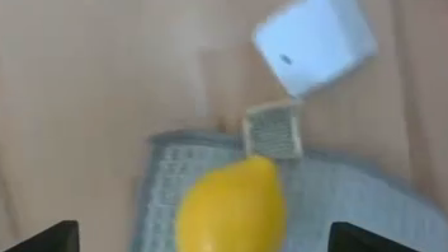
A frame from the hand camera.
### If the small white cube @ (315, 38) were nudged slightly to the right from the camera's view, would the small white cube @ (315, 38) and the yellow lemon @ (231, 225) end up closer together or further apart?
further apart

### Splitting the picture with one vertical line so the yellow lemon @ (231, 225) and the small white cube @ (315, 38) land on different sides, which side gets the yellow lemon @ (231, 225): right or left?
left

